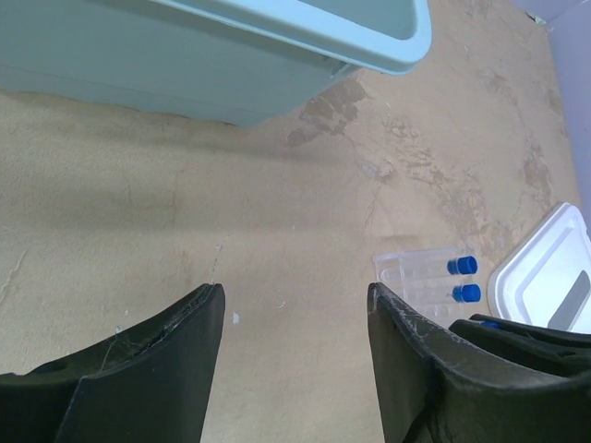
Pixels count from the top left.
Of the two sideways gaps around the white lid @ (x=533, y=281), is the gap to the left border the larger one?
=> Yes
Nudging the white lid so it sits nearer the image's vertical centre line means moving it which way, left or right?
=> Left
